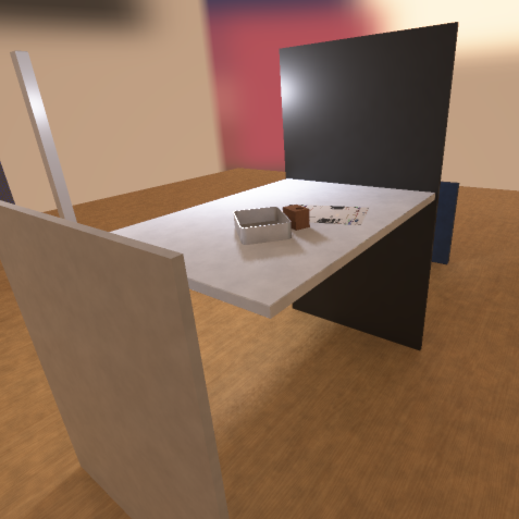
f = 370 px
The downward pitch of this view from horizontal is 23°.
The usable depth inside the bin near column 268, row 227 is 5 centimeters.
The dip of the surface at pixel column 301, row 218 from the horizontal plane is 90°.
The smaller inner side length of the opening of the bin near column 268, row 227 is 14 centimeters.
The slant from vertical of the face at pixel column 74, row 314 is 0°.
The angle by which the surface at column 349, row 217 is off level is 0°.
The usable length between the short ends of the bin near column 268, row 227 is 19 centimeters.
